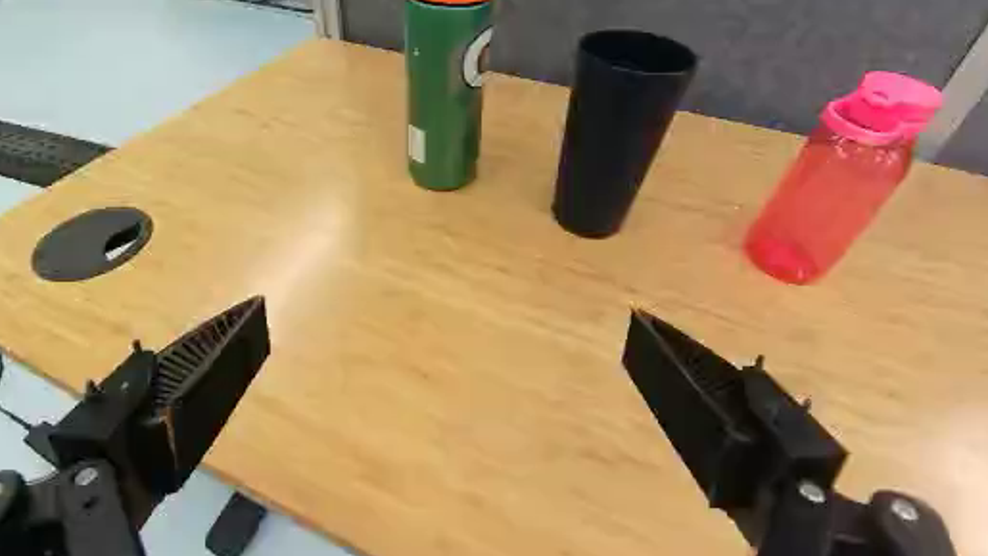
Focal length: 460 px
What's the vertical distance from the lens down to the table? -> 30.5 cm
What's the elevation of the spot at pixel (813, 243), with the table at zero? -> 4.9 cm
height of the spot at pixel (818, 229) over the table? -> 6.3 cm
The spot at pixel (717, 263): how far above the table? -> 0.0 cm
